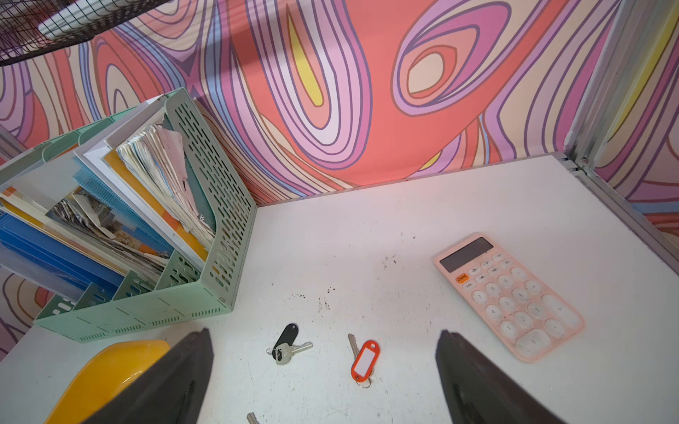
Give the straight-line distance between the pink calculator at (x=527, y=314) and the tool tip.

Distance is 11.9 in.

Find the gripper displacement, left-right and up-down in the camera view, that aligns it with the orange-tagged key at (x=361, y=368).

Correction is 1.6 in to the right and 8.1 in down.

What's the lateral misalignment of the mint green file organizer at (x=192, y=293) relative to the jaws?

Should be 8.4 in to the left.

Report the distance the mint green file organizer at (x=192, y=293) lies ahead of the fingertips along the gripper's heading.

Roughly 8.5 in ahead of the tips.

Determine the axial distance between the fingertips and the orange-tagged key at (x=361, y=368).

About 4.7 in.

